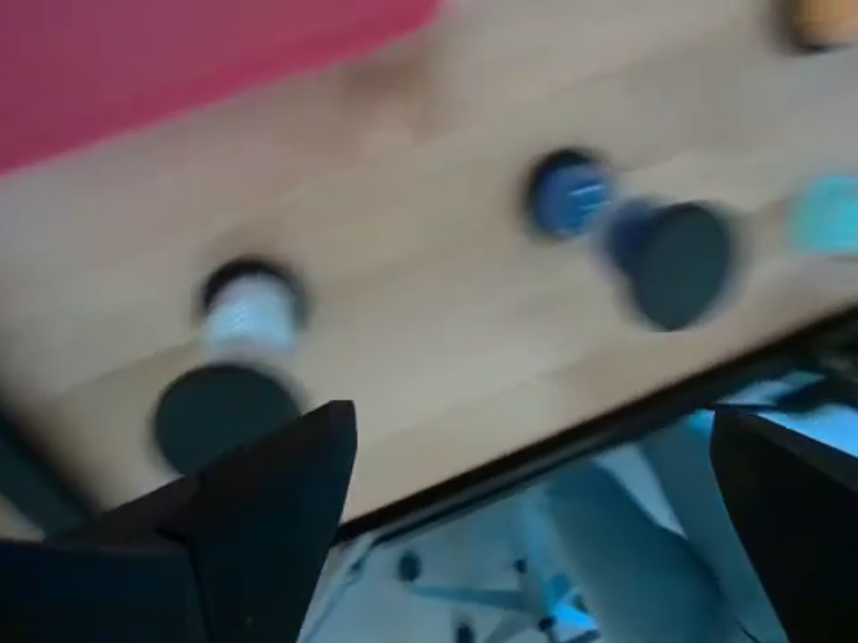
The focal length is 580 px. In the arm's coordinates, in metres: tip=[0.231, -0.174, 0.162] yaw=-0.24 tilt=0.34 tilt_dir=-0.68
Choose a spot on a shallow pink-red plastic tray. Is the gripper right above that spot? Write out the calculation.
Shallow pink-red plastic tray: pixel (33, 74)
Spot straight below the gripper: (380, 194)
Error right in the picture: about -0.118 m
Error up in the picture: about 0.052 m
Picture right, in the arm's axes = (cos(yaw), sin(yaw)) = (cos(-0.24), sin(-0.24)) = (0.971, -0.238)
Picture up, in the arm's axes = (-sin(yaw), cos(yaw)) = (0.238, 0.971)
Move = error right * picture right + error up * picture up = -0.118 * (0.971, -0.238) + 0.052 * (0.238, 0.971) = (-0.102, 0.079) m
Goal = tip + move = (0.231, -0.174) + (-0.102, 0.079) = (0.129, -0.095) m
Length of the move = sqrt((-0.102)^2 + 0.079^2) = 0.129 m
Lined up (within 0.02 m)? 0.129 >= 0.02, so no
